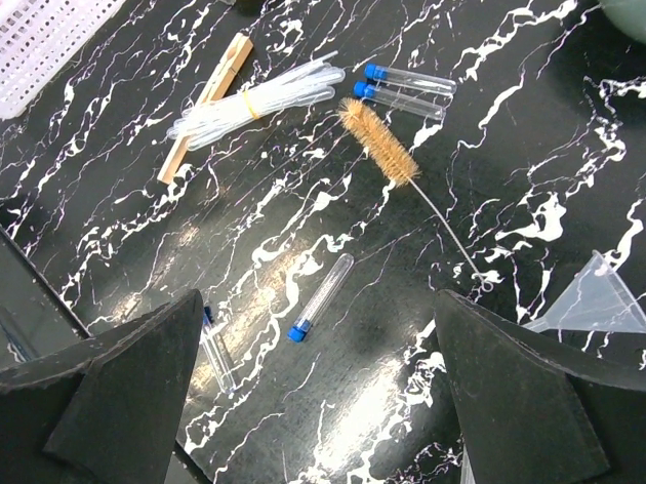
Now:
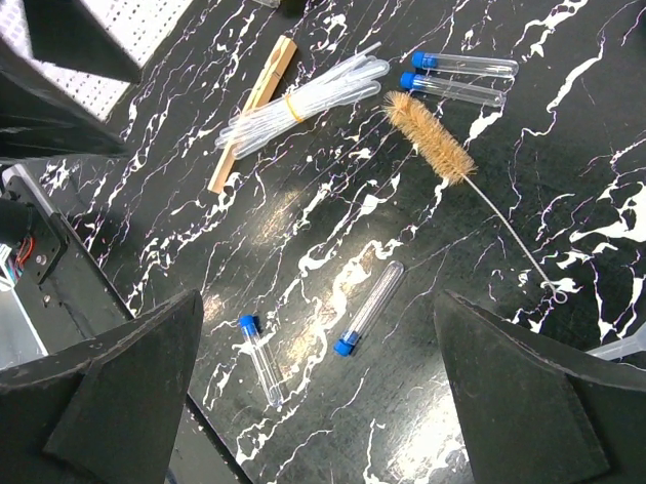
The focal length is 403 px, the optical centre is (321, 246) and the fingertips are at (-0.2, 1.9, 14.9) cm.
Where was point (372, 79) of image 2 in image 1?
[328, 85]
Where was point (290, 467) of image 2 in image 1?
[242, 451]
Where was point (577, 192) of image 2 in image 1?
[502, 198]
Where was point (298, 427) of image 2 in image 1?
[250, 412]
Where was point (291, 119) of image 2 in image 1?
[248, 115]
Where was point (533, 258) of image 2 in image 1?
[466, 253]
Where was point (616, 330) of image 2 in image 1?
[530, 314]
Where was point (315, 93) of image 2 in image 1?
[272, 93]
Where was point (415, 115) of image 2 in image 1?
[368, 121]
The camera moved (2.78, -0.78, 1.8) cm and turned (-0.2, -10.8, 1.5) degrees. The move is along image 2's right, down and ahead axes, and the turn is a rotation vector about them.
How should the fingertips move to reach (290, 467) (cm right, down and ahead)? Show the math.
Same point in image 1: (242, 451)
Lens distortion: small
Corrected for the turn = (242, 451) rotated by (0.2, 10.8, -1.5) degrees = (324, 447)
Disparity in x = 324 - 290 = 34 px
Pixels from centre = 324 - 321 = 3 px
Depth = (focal length * move right - pixels from centre * move ahead) / disparity = (403 * 2.78 - 3 * 1.8) / 34 = (1120.34 - 5.4) / 34 = 1114.94 / 34 = 32.8 cm
Right of the camera ~ -2.6 cm
Down from the camera ~ 18.1 cm
From the fingertips = (right, down, depth) - fingertips = (-2.6, 18.1, 32.8) - (-0.2, 1.9, 14.9) = (-2.4, 16.2, 17.9) cm
Between the fingers? no
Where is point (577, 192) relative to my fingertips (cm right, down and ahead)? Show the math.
Same point in image 1: (502, 198)
Lens distortion: small, but the point shifts too little to triangulate reliably
Depth by eye ~ 27.8 cm
Right of the camera ~ 17.9 cm
Down from the camera ~ -3.8 cm
From the fingertips = (right, down, depth) - fingertips = (17.9, -3.8, 27.8) - (-0.2, 1.9, 14.9) = (18.1, -5.7, 12.9) cm
Between the fingers? no
